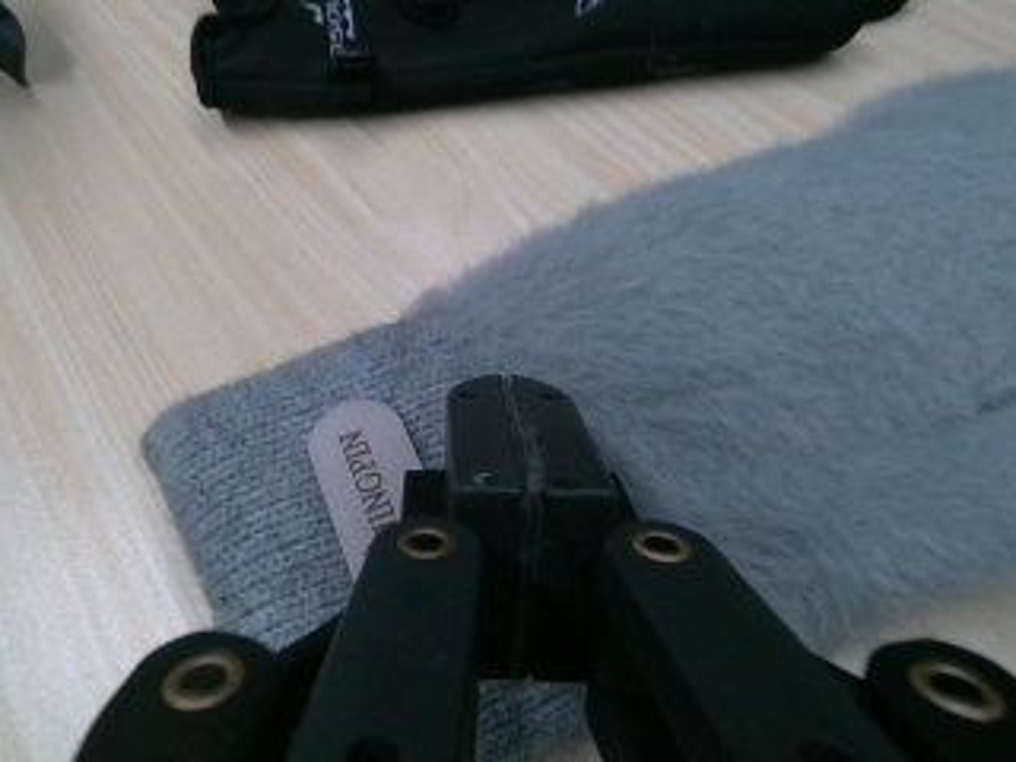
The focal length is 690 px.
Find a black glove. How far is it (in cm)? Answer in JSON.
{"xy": [509, 49], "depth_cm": 19.6}
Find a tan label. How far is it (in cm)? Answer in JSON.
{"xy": [360, 484], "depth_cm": 10.5}
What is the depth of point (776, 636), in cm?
5.7
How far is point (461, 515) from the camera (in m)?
0.077
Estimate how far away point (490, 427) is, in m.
0.090
